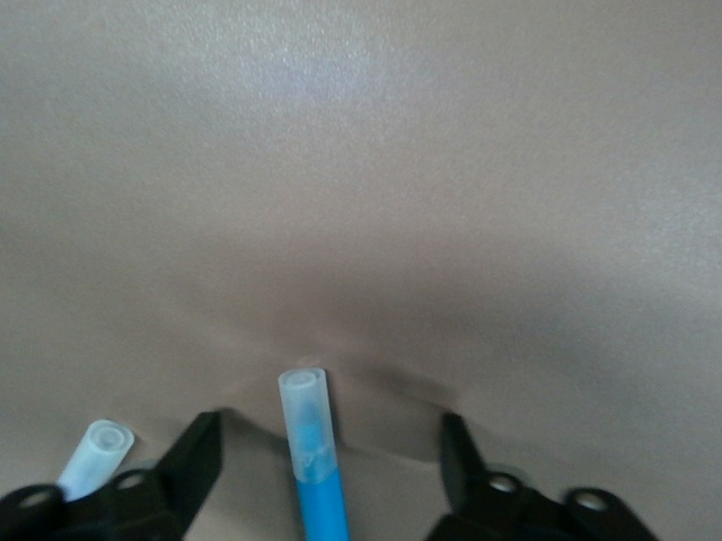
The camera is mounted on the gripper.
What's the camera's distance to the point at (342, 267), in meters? Around 0.140m.
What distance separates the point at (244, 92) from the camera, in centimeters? Approximately 13.1cm.
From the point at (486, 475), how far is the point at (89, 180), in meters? That's roughly 0.148m.
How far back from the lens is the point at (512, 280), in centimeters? Looks like 13.8cm.
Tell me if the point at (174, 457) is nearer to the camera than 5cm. nope
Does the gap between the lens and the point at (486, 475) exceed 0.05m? yep
